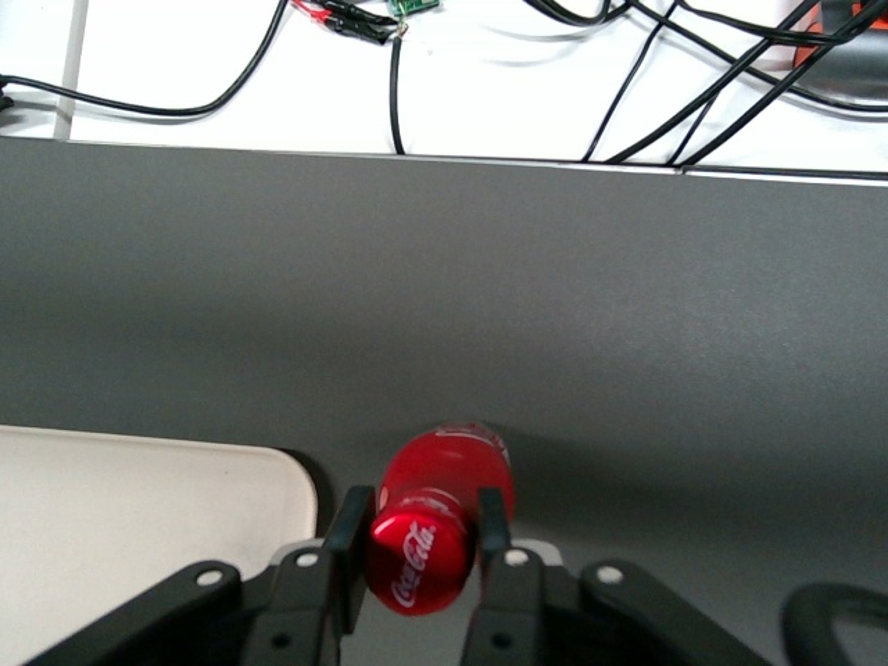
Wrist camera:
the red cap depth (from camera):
5.1 in
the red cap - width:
1.0 in
